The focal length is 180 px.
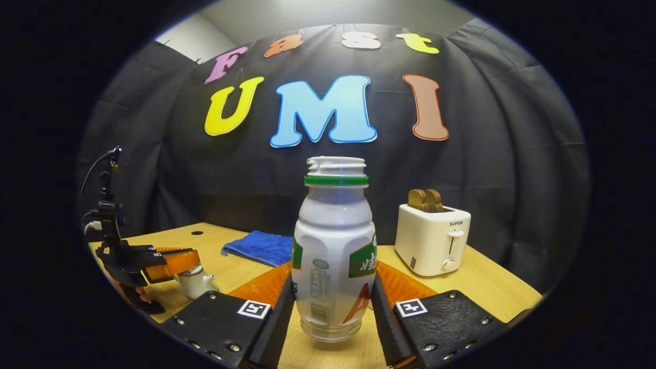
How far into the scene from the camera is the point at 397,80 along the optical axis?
1.597ft

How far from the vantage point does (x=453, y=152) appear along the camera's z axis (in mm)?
469

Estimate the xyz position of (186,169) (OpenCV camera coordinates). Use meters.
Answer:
(-0.703, -0.090, 0.634)

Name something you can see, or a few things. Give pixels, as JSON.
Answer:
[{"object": "teapot", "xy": [197, 280]}]

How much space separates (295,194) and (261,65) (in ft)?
2.350

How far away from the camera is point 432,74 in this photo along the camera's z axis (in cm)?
46.7

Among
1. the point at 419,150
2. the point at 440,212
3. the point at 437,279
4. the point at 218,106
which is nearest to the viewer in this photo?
the point at 437,279

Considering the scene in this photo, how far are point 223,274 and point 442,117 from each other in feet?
2.803

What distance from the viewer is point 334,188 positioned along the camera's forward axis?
87mm

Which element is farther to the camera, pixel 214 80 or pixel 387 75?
pixel 214 80

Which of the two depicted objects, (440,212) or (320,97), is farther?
(320,97)

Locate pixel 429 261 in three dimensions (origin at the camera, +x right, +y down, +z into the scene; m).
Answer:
(0.212, 0.182, 0.279)

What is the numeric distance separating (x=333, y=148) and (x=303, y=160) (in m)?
0.103

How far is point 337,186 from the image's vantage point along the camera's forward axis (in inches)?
3.38

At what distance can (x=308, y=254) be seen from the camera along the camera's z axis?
8.5 cm

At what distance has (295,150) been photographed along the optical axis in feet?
1.729

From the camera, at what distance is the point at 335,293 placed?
0.265 ft

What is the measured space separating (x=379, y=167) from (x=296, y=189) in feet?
0.883
